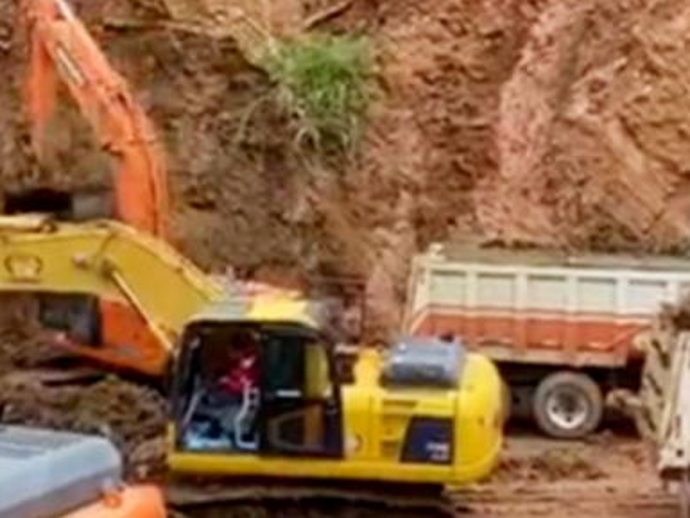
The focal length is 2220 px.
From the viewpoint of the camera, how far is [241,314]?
47.2 feet

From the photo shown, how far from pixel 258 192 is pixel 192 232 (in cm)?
72

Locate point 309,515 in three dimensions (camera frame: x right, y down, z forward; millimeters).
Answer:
(-228, 1651, 14387)

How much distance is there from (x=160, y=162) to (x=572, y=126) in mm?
4502

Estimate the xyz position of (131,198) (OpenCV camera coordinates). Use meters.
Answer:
(-1.62, -0.47, 17.07)

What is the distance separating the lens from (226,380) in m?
14.5

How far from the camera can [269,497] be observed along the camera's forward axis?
1433 centimetres

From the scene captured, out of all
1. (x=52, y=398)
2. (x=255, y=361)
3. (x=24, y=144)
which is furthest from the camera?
(x=24, y=144)

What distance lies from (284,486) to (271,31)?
314 inches

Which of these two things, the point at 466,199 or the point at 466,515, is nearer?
the point at 466,515

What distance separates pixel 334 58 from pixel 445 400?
7.34m

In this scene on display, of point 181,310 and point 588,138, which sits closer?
point 181,310

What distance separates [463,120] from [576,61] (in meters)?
1.27

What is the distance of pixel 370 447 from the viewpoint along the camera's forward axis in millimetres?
14198

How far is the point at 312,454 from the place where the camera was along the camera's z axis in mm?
14237

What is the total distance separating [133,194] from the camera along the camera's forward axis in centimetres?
1705

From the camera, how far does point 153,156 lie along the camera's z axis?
1727cm

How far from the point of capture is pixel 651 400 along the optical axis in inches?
607

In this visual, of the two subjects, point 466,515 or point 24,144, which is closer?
point 466,515

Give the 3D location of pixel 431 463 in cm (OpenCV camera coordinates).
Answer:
(55, 130, 1413)

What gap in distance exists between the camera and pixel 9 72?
20.8 metres

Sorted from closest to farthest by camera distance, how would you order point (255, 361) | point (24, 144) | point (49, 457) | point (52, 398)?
1. point (49, 457)
2. point (255, 361)
3. point (52, 398)
4. point (24, 144)

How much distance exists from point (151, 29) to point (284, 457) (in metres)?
7.73
